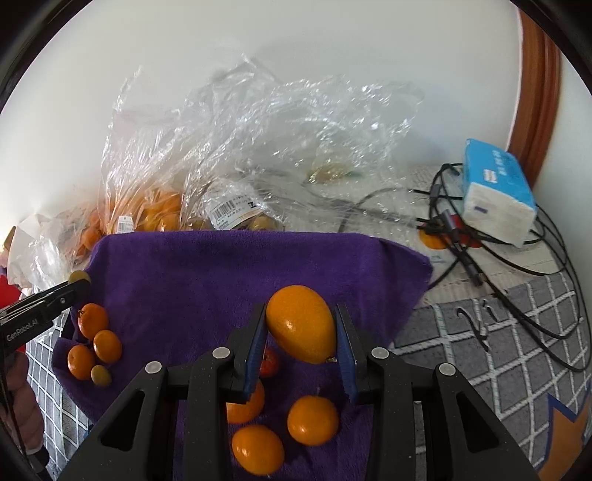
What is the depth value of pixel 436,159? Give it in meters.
around 0.285 meters

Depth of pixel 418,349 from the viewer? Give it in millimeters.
around 137 millimeters

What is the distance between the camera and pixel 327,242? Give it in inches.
around 6.6 inches

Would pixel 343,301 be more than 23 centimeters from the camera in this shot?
no

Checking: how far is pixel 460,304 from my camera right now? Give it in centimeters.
around 15.1 centimeters

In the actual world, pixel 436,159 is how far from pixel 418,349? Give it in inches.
around 11.3 inches

